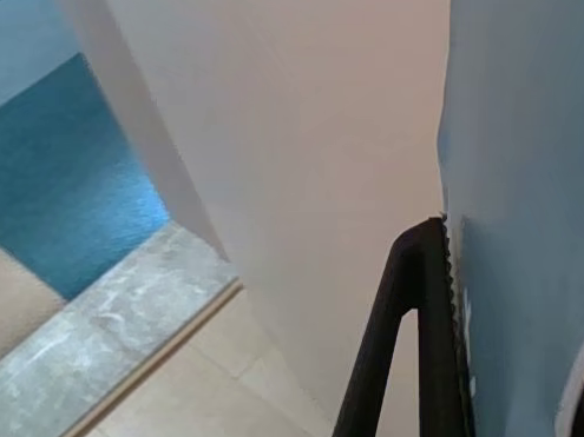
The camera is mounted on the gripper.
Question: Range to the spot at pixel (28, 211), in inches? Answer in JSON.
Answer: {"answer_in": 66.5}

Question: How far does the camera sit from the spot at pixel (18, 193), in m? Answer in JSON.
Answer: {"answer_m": 1.740}

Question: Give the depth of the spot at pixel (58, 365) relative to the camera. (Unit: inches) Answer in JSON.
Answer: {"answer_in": 52.9}

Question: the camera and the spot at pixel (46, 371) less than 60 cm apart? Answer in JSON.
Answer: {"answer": false}

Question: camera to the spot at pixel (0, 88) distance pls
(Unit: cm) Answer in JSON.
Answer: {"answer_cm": 206.6}

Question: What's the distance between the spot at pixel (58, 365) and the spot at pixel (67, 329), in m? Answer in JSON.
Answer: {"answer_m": 0.078}

